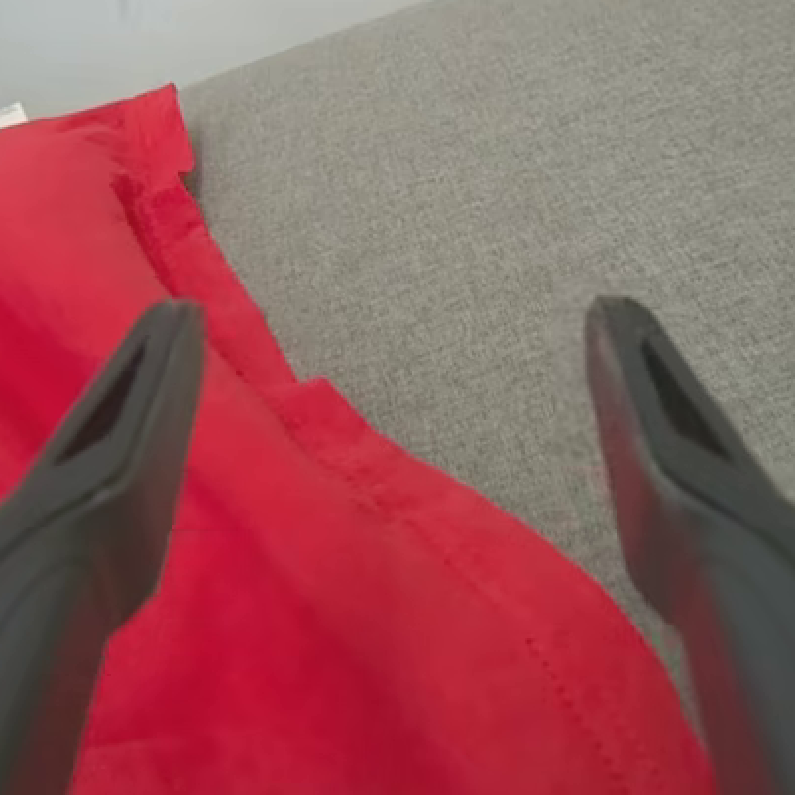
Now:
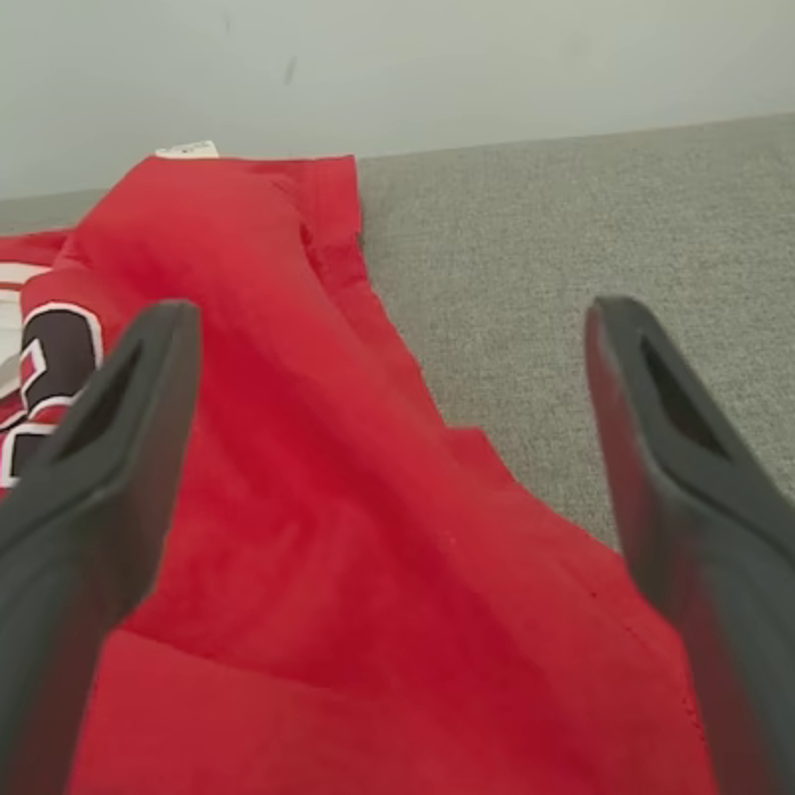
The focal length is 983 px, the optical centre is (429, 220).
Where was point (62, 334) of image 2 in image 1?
out of view
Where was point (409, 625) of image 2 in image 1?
[266, 633]
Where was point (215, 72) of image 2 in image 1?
[39, 19]
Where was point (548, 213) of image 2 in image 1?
[394, 97]
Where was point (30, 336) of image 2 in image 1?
out of view
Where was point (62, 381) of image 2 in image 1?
out of view
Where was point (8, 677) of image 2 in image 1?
on the gripper
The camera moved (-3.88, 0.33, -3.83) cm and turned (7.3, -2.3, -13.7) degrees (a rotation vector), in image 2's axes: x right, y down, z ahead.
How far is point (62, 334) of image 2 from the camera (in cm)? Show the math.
Same point in image 1: out of view, so can't triangulate
Estimated depth ≈ 26.3 cm
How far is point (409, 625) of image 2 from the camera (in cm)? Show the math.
Same point in image 1: (266, 633)
Lens distortion: small
With the camera's turn undone = (266, 633) rotated by (-7.3, 2.3, 13.7) degrees = (184, 734)
Shift in x = 184 − 409 = -225 px
Pixels from centre = 184 − 429 = -245 px
Depth = (focal length × move right − pixels from centre × move ahead) ÷ shift = (983 × (-3.88) − (-245) × (-3.83)) ÷ (-225) = (-3814.04 − 938.35) ÷ (-225) = -4752.39 ÷ (-225) = 21.1 cm
